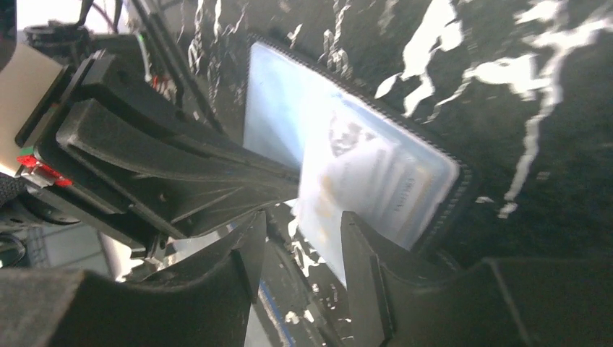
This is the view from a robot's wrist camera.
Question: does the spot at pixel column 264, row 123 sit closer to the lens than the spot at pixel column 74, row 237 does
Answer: yes

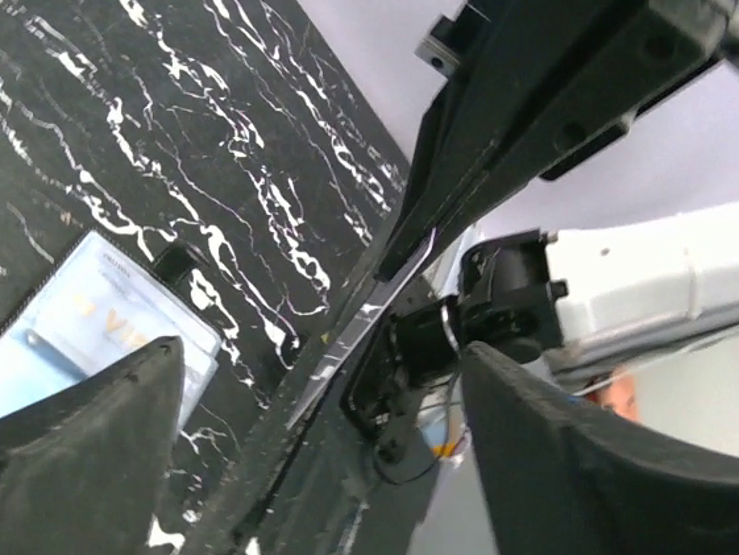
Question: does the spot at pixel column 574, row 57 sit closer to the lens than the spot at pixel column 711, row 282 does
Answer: yes

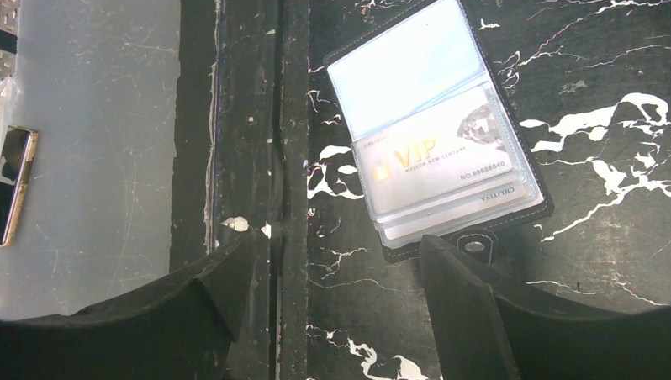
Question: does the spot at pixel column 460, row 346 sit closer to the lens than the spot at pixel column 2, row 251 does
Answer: yes

